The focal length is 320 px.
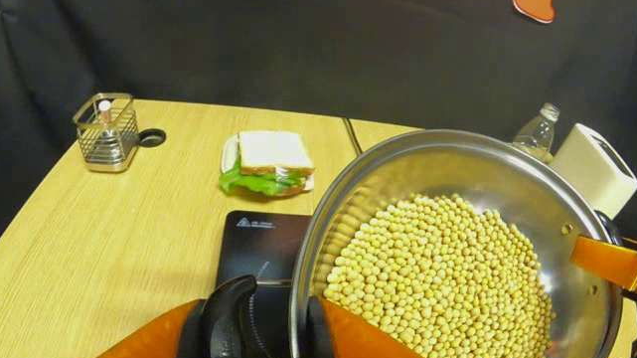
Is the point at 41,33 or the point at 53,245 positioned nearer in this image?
the point at 53,245

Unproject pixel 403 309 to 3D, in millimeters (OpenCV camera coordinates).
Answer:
(57, 92, 180)

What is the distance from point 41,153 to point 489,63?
1060 millimetres

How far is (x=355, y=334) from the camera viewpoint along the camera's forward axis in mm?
106

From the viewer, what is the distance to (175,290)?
0.30 meters

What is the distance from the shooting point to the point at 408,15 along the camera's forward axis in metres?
0.55

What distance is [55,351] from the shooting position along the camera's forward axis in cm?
19.1

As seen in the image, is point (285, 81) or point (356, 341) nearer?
point (356, 341)

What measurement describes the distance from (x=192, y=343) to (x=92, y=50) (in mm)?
722

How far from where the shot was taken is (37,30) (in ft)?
1.27

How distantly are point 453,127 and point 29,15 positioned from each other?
3.424 feet

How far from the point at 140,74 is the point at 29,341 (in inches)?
24.95

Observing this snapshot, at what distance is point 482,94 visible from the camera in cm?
70.1

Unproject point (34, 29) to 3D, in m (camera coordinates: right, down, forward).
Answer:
(-0.557, -0.348, 0.378)

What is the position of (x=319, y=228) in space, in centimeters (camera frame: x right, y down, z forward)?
(0.1, 2.8, 15.7)

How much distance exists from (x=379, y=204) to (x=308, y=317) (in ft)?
0.41

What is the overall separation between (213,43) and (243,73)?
10.1cm

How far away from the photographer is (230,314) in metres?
0.12

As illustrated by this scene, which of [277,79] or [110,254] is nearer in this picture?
[110,254]

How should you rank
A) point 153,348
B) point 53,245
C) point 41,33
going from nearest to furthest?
1. point 153,348
2. point 53,245
3. point 41,33

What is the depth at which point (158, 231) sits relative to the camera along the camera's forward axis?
353 millimetres

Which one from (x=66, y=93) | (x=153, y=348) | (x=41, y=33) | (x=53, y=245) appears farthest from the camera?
(x=66, y=93)

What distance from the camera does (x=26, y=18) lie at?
34.7cm
